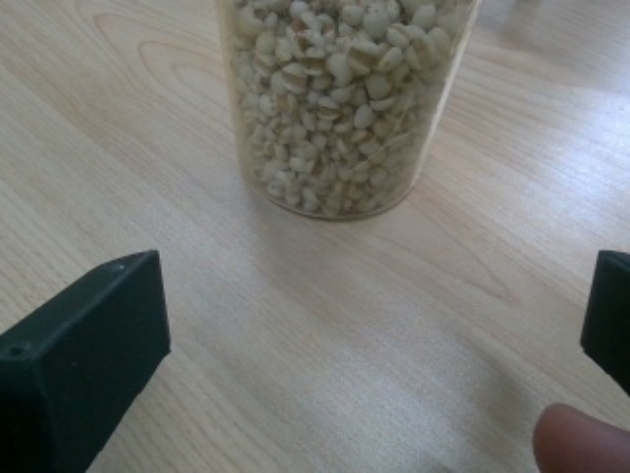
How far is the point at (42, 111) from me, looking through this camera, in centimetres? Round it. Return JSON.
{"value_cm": 17}
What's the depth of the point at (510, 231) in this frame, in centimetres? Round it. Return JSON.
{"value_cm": 15}
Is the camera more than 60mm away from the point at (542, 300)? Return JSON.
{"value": true}
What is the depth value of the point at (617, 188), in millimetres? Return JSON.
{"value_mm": 162}
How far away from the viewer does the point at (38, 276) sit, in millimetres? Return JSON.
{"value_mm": 132}
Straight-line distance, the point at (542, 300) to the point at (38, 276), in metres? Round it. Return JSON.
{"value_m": 0.16}
